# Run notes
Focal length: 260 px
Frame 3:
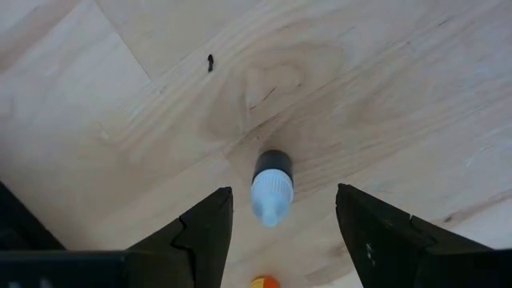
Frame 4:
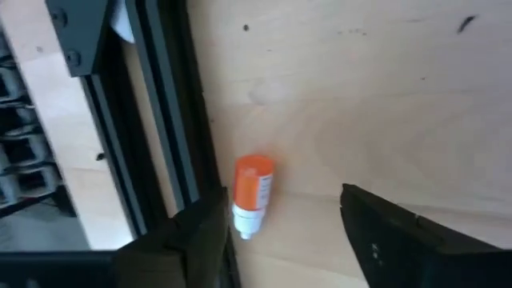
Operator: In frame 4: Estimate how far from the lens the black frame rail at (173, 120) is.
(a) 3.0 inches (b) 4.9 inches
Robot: (b)
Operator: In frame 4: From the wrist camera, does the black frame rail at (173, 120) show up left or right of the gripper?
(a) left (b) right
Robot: (a)
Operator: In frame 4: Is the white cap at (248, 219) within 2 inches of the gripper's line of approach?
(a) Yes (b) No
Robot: (a)
